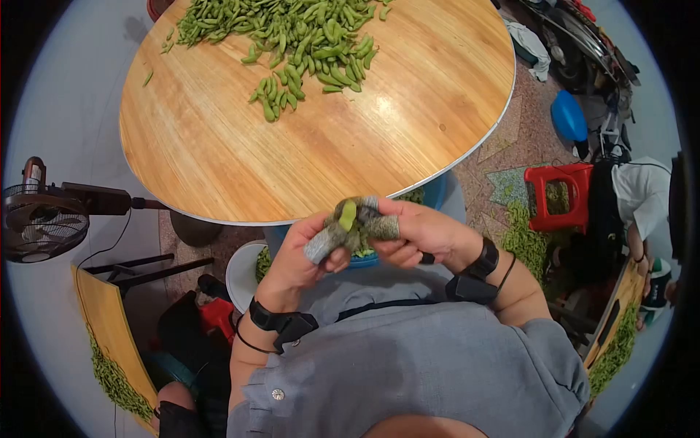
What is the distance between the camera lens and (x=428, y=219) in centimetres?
21.9

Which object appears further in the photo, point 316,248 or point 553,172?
point 553,172

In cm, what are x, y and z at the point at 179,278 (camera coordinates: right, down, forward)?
(-108.3, 44.7, 109.9)

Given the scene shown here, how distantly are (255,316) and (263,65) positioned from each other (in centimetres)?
41.5

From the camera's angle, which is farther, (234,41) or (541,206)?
(541,206)

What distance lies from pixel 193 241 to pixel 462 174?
1.58 meters

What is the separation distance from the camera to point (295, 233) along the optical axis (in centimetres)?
24.7

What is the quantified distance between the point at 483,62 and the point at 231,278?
0.97 m

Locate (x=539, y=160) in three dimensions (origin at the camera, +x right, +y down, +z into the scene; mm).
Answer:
(1291, -327, 1053)

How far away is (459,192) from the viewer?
21.61 inches

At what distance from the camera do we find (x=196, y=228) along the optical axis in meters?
1.06

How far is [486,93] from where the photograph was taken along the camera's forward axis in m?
0.32

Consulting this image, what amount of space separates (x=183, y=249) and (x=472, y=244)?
4.805 ft

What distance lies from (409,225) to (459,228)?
6.7 cm

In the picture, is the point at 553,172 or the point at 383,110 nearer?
the point at 383,110

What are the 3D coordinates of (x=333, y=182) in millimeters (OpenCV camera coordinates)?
(-19, -38, 316)

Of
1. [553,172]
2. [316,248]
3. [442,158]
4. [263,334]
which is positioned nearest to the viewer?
[316,248]

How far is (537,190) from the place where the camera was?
922 mm

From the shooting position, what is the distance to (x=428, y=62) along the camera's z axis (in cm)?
32.1

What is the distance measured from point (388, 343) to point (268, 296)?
0.16m

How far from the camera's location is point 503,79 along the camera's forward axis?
319mm

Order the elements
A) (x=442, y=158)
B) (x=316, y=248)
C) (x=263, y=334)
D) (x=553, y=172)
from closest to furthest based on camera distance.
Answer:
(x=316, y=248) < (x=263, y=334) < (x=442, y=158) < (x=553, y=172)

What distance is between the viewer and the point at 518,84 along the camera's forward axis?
3.497 ft
